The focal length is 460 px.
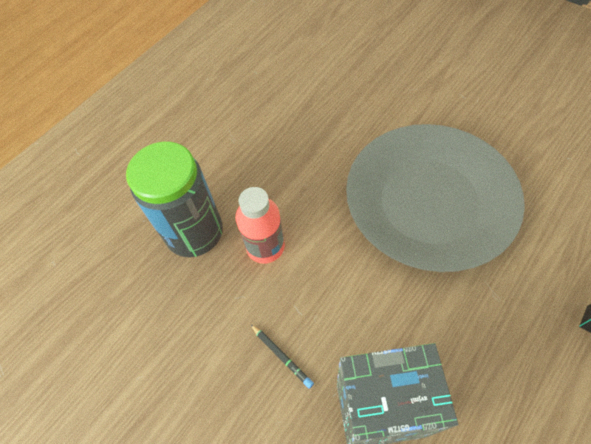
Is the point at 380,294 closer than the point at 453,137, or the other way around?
the point at 380,294

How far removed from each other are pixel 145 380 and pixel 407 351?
0.287m

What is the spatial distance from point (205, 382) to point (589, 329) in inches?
16.07

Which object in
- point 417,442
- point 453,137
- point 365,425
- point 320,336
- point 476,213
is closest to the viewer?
point 365,425

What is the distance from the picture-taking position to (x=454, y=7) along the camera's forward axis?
74.8 cm

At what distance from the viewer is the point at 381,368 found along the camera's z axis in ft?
1.167

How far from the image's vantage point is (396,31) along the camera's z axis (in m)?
0.728

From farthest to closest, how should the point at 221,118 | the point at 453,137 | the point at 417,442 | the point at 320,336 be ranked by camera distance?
the point at 221,118
the point at 453,137
the point at 320,336
the point at 417,442

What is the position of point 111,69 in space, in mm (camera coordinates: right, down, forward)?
(-785, -649, 1964)

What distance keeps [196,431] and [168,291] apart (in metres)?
0.157

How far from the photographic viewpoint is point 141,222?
58.5 cm

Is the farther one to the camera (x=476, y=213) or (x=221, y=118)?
(x=221, y=118)

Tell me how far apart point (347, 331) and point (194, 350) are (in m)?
0.169

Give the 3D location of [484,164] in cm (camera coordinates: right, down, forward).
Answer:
(23.8, -7.2, 57.9)

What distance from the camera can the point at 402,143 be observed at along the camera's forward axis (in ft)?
1.973

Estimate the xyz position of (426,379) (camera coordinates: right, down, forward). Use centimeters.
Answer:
(10.0, 12.0, 35.0)

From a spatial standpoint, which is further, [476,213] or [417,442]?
[476,213]

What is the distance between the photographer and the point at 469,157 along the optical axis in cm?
58.8

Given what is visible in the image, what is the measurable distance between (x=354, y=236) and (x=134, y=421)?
31.3 cm

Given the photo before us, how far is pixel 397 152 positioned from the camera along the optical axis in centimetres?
60.0

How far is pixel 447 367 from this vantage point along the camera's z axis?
18.82 inches

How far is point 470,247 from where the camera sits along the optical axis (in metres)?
0.529

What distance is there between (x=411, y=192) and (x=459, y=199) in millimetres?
59
